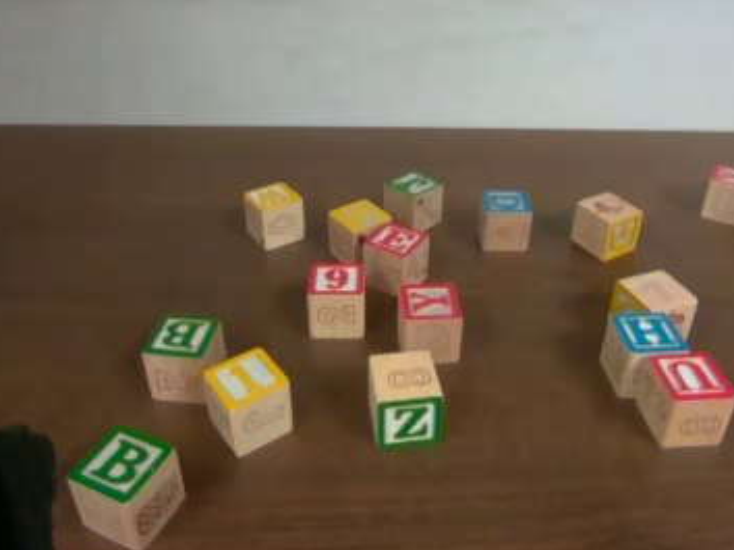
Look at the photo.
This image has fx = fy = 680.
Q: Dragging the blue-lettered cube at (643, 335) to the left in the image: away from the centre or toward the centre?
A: toward the centre
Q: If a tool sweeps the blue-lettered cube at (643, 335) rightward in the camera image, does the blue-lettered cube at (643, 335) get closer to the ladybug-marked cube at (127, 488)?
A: no
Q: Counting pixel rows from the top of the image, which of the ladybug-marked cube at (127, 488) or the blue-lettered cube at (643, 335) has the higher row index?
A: the ladybug-marked cube
